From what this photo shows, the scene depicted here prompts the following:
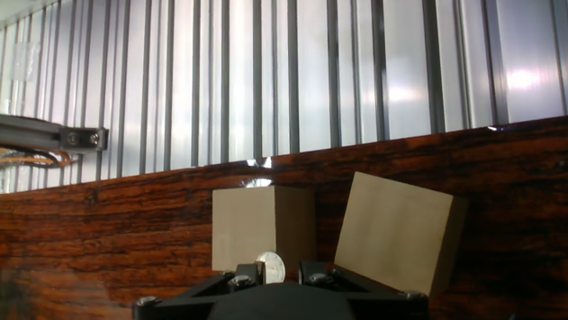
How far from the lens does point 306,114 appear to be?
0.349 m

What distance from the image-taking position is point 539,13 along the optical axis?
26.3cm

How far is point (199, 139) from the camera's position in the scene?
0.414 m

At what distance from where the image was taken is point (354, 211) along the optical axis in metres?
0.251

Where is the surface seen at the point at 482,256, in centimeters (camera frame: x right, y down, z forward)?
(12.8, 6.2, 26.2)

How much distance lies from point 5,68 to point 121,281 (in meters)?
0.450

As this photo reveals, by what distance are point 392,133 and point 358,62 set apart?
0.066 meters

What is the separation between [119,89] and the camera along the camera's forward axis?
495 millimetres

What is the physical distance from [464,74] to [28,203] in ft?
1.883

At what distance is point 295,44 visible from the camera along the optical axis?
364 mm

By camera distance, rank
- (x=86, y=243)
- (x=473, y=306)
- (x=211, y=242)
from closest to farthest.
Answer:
(x=473, y=306) → (x=211, y=242) → (x=86, y=243)

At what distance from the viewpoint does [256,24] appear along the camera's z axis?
0.391 m

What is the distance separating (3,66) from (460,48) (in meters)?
0.707

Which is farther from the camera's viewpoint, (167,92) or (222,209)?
(167,92)

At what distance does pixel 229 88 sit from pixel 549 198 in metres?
0.281

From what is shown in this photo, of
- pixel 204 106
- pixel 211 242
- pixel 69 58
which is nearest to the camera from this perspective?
pixel 211 242

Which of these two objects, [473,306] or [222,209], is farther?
[222,209]

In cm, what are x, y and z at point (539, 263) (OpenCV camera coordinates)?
(15.4, 6.2, 24.5)

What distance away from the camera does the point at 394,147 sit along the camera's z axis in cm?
30.1

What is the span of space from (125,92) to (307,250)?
30.9cm

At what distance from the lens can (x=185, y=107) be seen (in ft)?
1.409

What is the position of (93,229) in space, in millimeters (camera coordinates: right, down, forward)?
(-226, 82, 486)

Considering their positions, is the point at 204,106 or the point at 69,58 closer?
the point at 204,106
